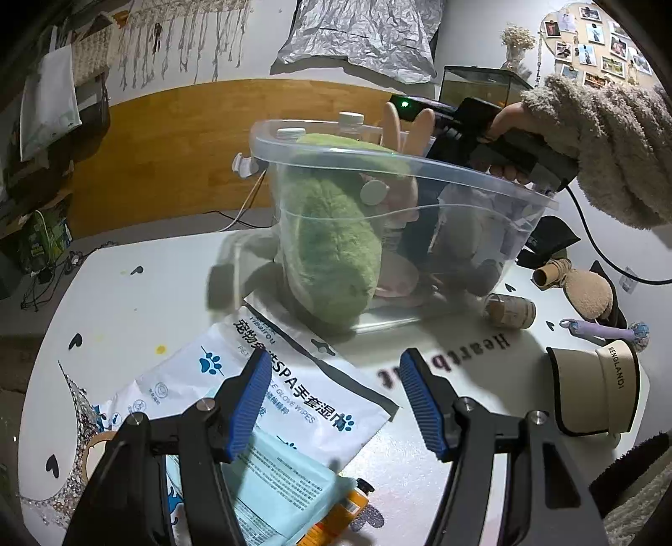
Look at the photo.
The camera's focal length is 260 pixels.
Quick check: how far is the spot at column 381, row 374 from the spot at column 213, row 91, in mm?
roughly 1013 millimeters

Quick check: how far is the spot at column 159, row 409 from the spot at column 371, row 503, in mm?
roughly 206 millimeters

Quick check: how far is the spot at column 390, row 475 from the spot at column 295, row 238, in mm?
roughly 222 millimeters

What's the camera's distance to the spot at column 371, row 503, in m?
roughly 0.159 meters

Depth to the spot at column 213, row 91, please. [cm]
roughly 65.0 centimeters

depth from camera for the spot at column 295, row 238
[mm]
roughly 206 millimeters

